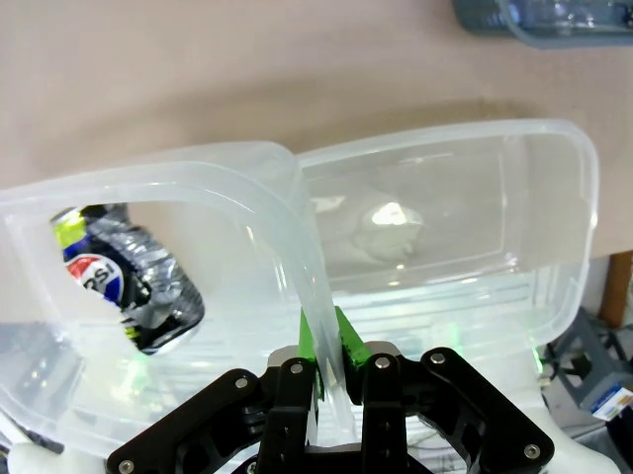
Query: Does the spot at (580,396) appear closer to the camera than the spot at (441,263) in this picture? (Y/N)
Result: N
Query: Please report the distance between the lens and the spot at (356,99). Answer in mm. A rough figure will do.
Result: approximately 293 millimeters
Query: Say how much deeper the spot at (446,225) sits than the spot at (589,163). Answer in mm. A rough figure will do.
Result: approximately 141 millimeters
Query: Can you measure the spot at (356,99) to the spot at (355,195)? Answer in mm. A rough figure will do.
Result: approximately 90 millimeters
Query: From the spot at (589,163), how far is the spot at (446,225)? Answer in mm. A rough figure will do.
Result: approximately 161 millimeters
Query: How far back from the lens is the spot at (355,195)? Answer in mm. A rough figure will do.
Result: approximately 336 millimeters
